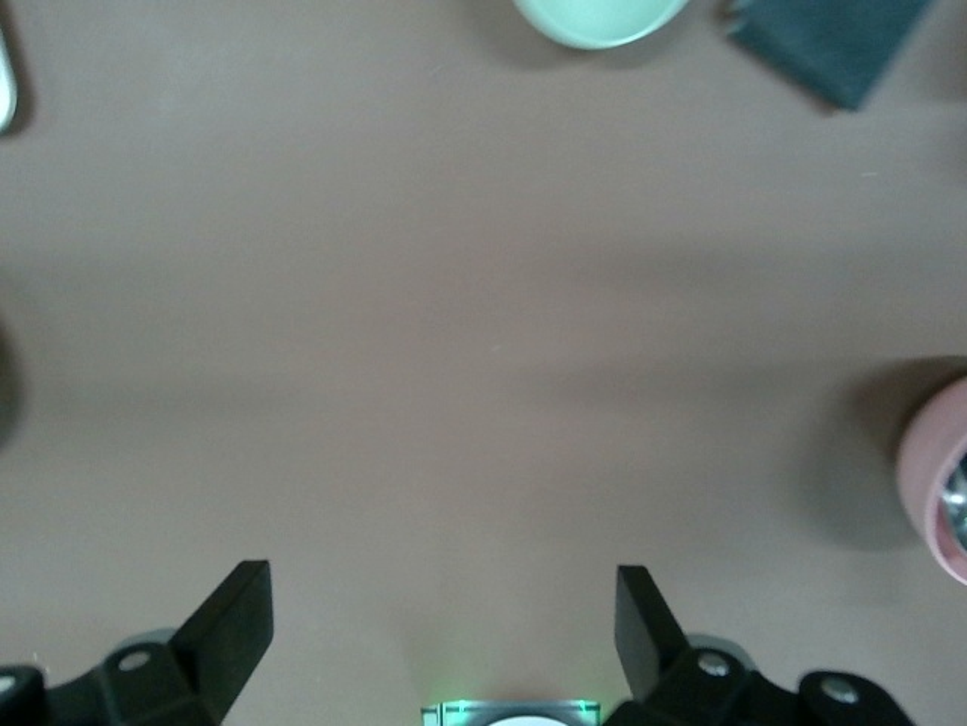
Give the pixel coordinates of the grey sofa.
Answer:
Not in view.
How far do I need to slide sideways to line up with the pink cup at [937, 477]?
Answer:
Right by 35.2 cm.
